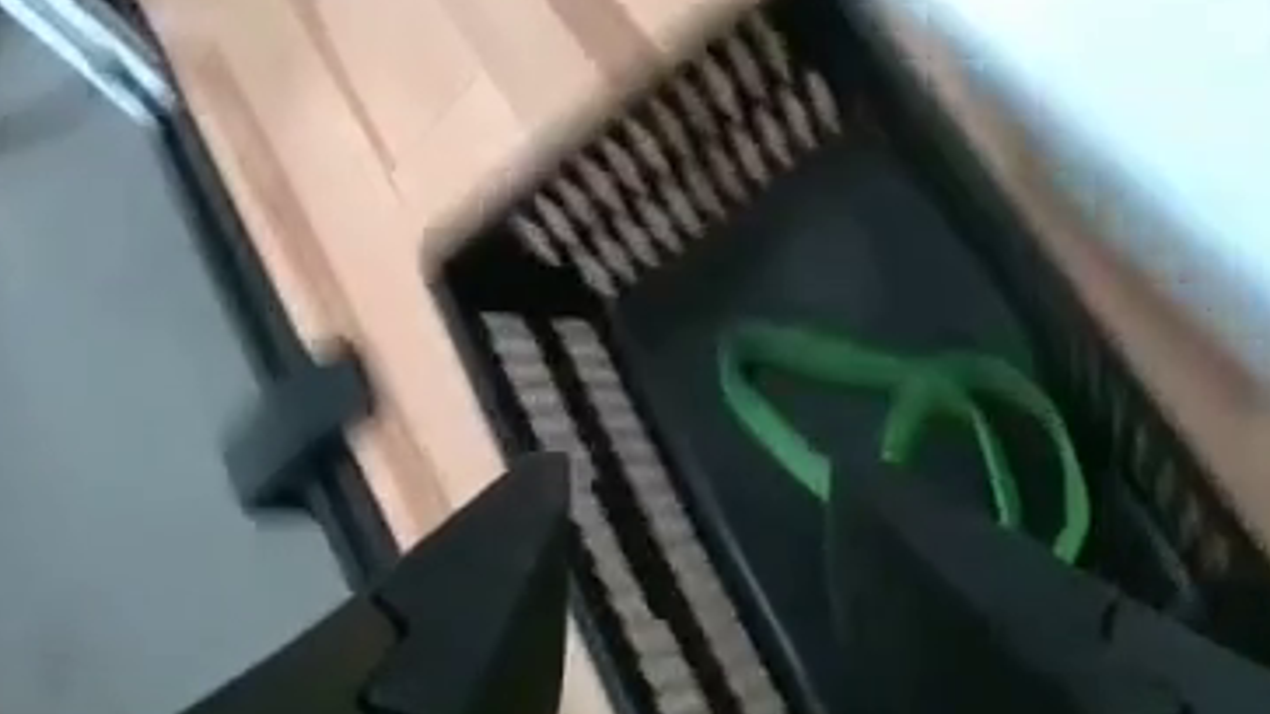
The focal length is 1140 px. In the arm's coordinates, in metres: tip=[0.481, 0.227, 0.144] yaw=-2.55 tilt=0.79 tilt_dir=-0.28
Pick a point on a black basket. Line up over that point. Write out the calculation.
Black basket: at (774, 194)
Spot straight below the gripper: (1051, 527)
Gap right in the picture ≈ -0.057 m
Gap up in the picture ≈ 0.080 m
Picture right, in the arm's axes = (cos(yaw), sin(yaw)) = (cos(-2.55), sin(-2.55)) = (-0.830, -0.558)
Picture up, in the arm's axes = (-sin(yaw), cos(yaw)) = (0.558, -0.830)
Move = gap right × picture right + gap up × picture up = -0.057 × (-0.830, -0.558) + 0.080 × (0.558, -0.830) = (0.092, -0.035) m
Target = tip + move = (0.481, 0.227) + (0.092, -0.035) = (0.573, 0.192) m
Length of the move = √(0.092² + (-0.035)²) = 0.098 m
Already lined up (within 0.02 m)? 0.098 ≥ 0.02, so no
